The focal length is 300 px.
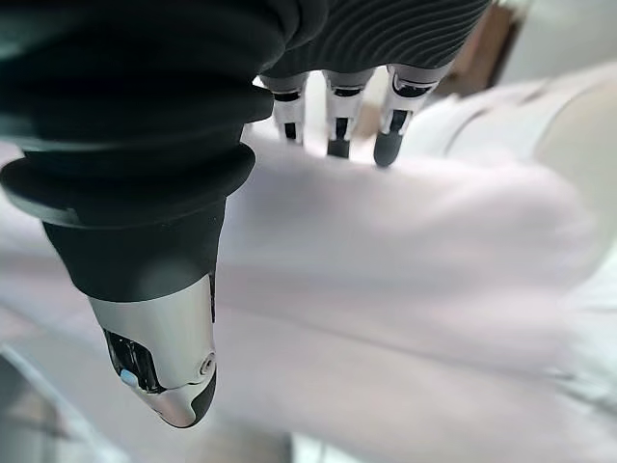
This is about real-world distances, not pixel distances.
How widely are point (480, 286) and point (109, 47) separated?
0.234 meters

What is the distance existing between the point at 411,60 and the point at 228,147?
0.073 metres

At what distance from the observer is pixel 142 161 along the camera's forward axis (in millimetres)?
61

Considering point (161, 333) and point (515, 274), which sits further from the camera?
point (515, 274)

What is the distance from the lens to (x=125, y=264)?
0.255 feet

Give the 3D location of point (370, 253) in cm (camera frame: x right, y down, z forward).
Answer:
(5.2, 0.6, 21.4)

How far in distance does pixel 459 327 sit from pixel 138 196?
221mm

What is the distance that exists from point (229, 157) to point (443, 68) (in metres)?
0.145

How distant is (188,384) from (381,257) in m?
0.145

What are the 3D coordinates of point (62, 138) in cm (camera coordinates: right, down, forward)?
(-3.8, -1.7, 4.9)

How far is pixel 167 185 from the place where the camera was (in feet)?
0.214

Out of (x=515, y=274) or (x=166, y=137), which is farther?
(x=515, y=274)

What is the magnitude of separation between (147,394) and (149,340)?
3.2 centimetres

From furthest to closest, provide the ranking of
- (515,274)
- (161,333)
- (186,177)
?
(515,274), (161,333), (186,177)

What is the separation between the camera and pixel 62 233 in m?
0.074

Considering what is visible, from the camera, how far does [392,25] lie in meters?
0.084

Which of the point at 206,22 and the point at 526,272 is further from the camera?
the point at 526,272

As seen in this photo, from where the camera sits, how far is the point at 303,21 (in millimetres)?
65

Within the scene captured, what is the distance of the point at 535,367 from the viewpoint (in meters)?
0.252

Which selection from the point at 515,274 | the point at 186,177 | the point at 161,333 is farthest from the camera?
the point at 515,274

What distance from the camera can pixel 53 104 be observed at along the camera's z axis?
1.82 inches

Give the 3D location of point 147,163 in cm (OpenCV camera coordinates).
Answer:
(-3.0, -1.7, 6.2)

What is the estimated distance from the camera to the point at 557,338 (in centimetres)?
25.2
